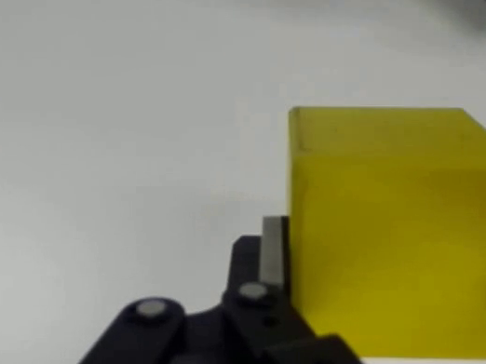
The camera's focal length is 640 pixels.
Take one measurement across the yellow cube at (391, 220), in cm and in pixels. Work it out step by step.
Actual size ≈ 6.6 cm
Endpoints: (374, 357), (406, 108)
Apparent size = √((406 − 374)² + (357 − 108)²) = 251 px
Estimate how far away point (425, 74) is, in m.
0.247
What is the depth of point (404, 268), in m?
0.144
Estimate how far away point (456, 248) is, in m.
0.142
